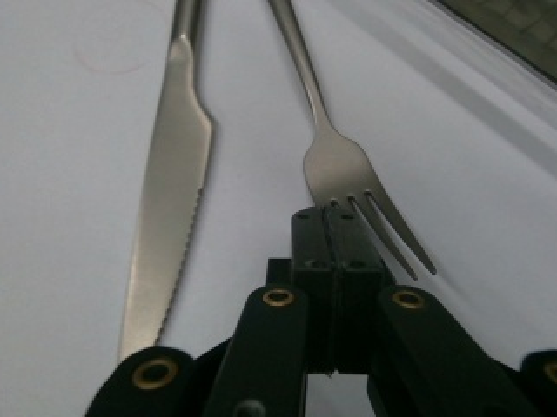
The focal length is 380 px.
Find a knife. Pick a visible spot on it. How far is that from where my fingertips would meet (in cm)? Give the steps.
Where the fingertips would meet: pixel (313, 230), depth: about 11.2 cm
Knife: pixel (181, 129), depth: about 13.7 cm
Ahead = object depth - fingertip depth = 13.7 - 11.2 = 2.5 cm
Right of the fingertips: about -4.5 cm
Down from the fingertips: about -3.5 cm
Total distance = sqrt(ahead^2 + right^2 + down^2) = sqrt(2.5^2 + (-4.5)^2 + (-3.5)^2) = 6.2 cm
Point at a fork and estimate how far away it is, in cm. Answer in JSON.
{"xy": [343, 183], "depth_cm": 11.9}
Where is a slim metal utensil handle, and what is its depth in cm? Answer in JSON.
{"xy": [293, 33], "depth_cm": 14.9}
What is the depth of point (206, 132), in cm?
13.6
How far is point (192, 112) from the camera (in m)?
0.139
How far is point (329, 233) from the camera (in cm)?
8.7
